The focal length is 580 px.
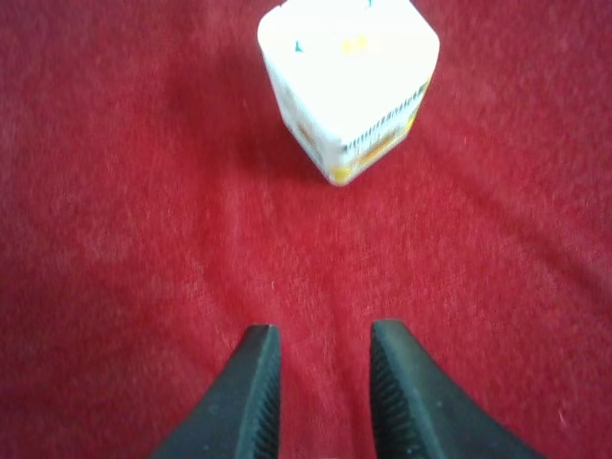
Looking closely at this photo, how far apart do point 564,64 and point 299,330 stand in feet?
0.521

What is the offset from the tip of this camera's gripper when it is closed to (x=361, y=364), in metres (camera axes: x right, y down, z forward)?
(0.018, 0.027, 0.118)

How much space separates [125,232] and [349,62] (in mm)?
128

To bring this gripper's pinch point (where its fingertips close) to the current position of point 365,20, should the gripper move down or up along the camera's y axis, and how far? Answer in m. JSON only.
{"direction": "up", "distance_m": 0.090}

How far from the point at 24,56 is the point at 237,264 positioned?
0.437ft

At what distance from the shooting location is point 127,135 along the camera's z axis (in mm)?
254

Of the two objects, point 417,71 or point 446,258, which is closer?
point 417,71

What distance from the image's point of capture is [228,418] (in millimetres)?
85

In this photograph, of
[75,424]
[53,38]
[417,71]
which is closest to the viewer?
[417,71]

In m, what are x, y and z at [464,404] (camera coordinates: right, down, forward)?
(0.022, 0.025, 0.085)

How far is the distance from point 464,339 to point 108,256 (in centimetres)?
15.2

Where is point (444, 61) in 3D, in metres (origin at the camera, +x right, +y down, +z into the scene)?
(0.058, -0.073, 0.252)

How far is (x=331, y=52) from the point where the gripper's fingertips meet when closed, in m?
0.097

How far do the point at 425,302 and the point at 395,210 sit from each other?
40 millimetres

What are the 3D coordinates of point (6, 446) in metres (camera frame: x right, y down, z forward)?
(-0.124, 0.088, 0.240)

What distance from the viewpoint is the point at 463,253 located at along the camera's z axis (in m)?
0.242

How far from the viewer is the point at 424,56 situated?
0.172 metres

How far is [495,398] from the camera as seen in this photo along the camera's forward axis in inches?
9.22

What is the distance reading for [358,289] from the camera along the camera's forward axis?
24.2 cm

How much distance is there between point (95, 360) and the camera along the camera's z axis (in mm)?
243

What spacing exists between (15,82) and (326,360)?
0.182 metres

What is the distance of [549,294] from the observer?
0.239m

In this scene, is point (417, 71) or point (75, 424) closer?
point (417, 71)

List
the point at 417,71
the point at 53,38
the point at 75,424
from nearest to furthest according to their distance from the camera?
the point at 417,71 → the point at 75,424 → the point at 53,38

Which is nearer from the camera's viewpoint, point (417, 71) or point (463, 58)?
point (417, 71)

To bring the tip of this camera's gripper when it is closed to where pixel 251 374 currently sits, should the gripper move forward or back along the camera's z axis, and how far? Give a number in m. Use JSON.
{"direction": "back", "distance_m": 0.022}

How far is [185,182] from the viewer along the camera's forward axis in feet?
0.823
